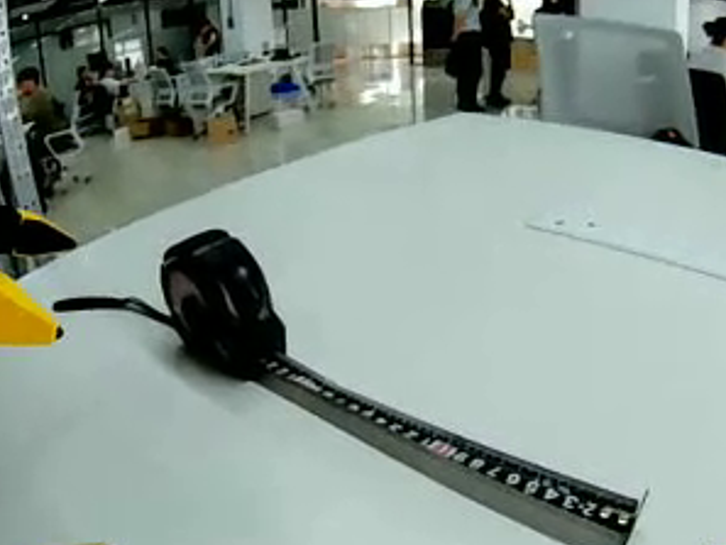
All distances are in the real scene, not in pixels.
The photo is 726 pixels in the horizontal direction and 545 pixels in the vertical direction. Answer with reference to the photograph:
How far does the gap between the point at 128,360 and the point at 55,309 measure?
162 millimetres

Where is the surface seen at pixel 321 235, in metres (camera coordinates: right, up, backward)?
(-0.042, 0.037, -0.526)

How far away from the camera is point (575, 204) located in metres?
0.570

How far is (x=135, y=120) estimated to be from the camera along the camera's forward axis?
188.08 inches

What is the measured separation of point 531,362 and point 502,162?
0.496 m

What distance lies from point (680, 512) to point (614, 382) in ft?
0.340

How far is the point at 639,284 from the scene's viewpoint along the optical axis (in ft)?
1.282

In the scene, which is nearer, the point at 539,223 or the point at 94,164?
the point at 539,223

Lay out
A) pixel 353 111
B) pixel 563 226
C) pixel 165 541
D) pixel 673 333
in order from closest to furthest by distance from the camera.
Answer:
pixel 165 541 < pixel 673 333 < pixel 563 226 < pixel 353 111

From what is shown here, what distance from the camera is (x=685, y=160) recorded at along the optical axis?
0.769 meters

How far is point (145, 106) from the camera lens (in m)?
4.744

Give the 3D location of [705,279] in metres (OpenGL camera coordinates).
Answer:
(0.304, -0.003, -0.391)

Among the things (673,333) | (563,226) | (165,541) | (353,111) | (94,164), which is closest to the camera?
(165,541)

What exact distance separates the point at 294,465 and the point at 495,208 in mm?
398

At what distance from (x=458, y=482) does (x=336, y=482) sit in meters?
0.060

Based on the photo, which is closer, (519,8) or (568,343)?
(568,343)

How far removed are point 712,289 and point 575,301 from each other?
0.138 m

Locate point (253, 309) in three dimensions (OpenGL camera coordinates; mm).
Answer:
(-67, -22, -311)

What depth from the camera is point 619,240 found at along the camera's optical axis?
0.471 meters

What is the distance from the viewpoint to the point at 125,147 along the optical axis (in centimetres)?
446.8

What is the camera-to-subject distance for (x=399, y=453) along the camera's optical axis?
0.250m

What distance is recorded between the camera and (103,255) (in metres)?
0.557

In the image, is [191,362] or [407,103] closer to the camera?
[191,362]
